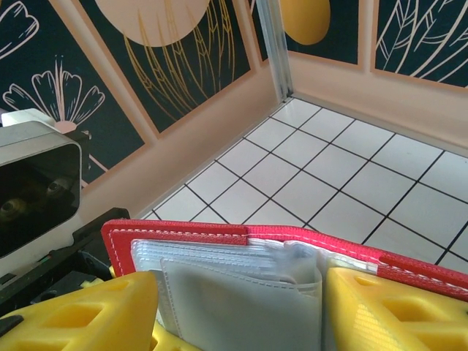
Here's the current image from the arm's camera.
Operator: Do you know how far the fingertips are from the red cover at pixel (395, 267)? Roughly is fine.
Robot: 5 centimetres.
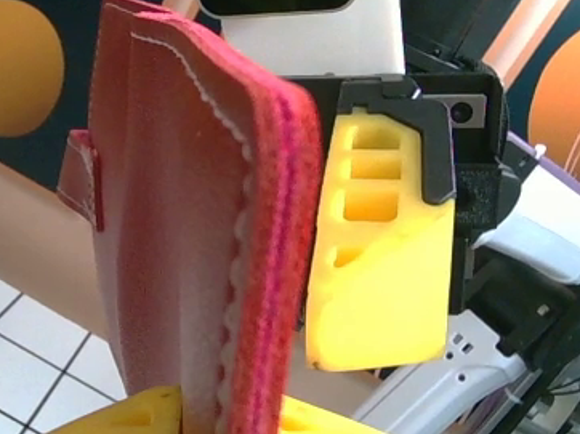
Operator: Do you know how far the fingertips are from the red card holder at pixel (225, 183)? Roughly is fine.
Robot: 5 centimetres.
